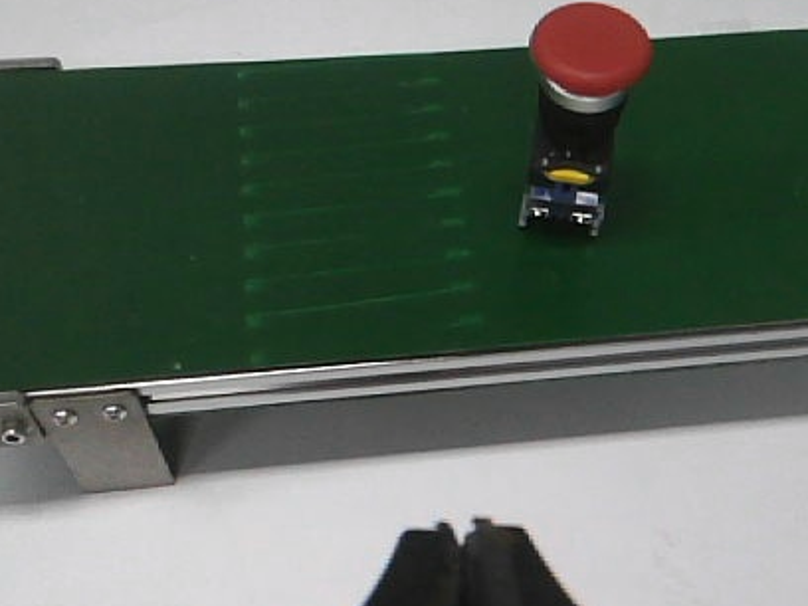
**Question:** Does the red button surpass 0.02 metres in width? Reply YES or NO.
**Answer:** YES

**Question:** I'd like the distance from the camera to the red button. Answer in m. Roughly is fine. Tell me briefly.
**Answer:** I'd estimate 0.30 metres.

